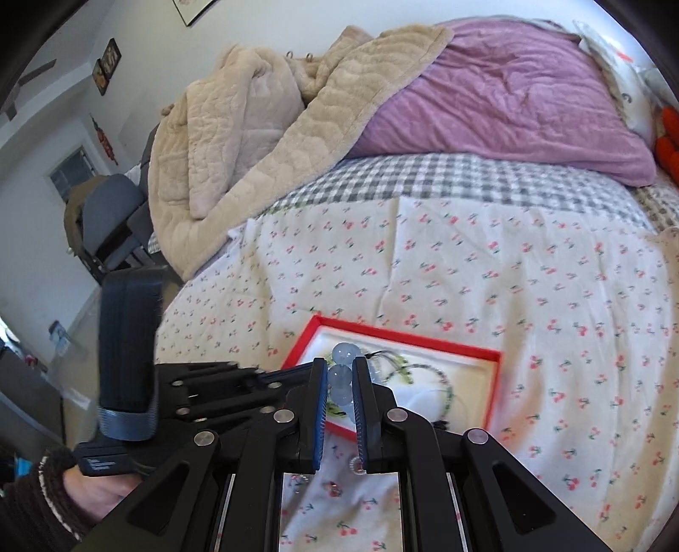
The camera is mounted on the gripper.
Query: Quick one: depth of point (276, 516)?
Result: Close to 1.7in.
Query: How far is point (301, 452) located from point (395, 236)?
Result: 12.5in or so.
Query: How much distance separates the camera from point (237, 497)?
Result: 1.7in.
